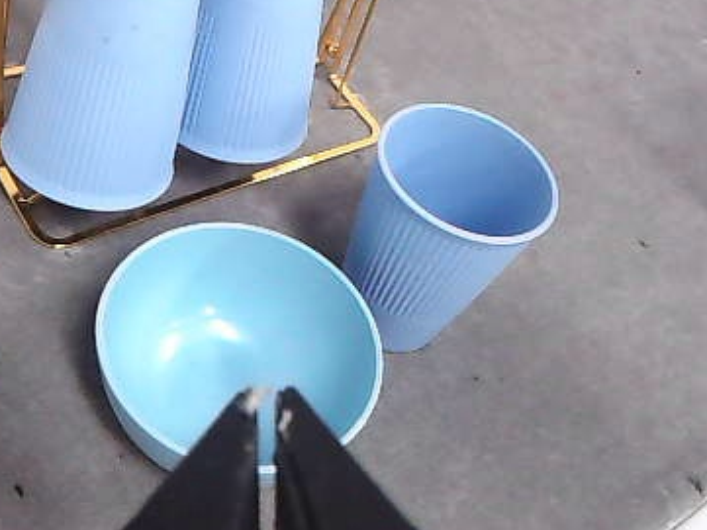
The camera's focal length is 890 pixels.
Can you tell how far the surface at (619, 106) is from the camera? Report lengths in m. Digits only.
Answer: 0.656
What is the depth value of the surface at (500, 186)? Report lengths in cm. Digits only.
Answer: 43.3
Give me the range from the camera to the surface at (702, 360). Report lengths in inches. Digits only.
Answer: 20.5
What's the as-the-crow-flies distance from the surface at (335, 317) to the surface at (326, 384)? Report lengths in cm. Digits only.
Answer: 3.0
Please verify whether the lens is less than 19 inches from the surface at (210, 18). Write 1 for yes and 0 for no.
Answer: 1
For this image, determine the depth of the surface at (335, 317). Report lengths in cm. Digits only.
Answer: 40.0
